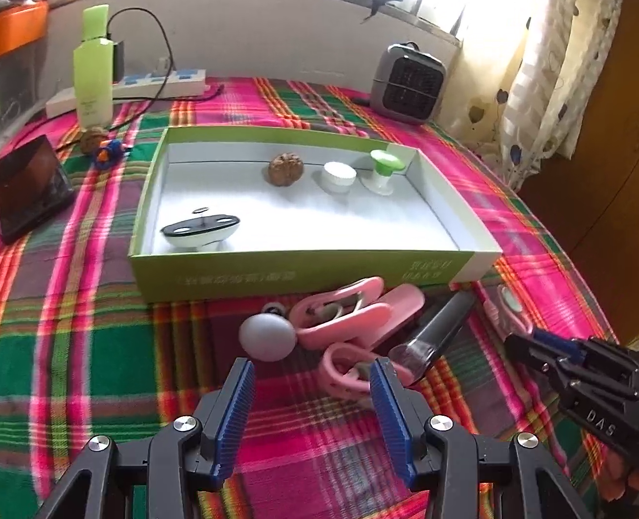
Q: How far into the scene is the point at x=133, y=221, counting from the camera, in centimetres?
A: 17.7 centimetres
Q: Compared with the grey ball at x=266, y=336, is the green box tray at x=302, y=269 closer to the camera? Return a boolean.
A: false
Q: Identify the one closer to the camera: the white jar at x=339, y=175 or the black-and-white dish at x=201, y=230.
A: the black-and-white dish
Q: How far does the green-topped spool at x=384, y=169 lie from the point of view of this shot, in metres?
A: 0.252 metres
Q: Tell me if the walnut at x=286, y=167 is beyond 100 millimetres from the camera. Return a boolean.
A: true
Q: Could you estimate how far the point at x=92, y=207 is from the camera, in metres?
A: 0.177 metres
